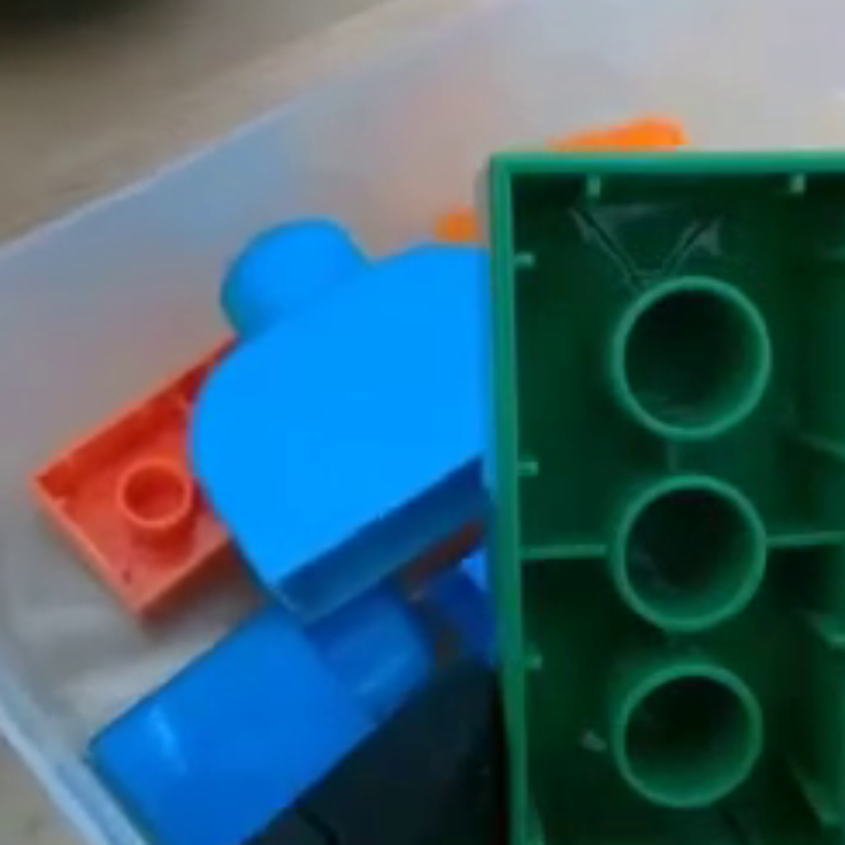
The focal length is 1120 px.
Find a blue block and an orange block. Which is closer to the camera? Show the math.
Blue block: pixel (343, 415), depth ≈ 18.0 cm
Orange block: pixel (118, 491), depth ≈ 20.1 cm
Depths: 18.0 < 20.1
Closer to the camera: blue block
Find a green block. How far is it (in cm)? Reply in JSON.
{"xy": [619, 681], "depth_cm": 9.9}
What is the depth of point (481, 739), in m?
0.09
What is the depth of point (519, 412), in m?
0.10
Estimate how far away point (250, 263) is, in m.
0.20
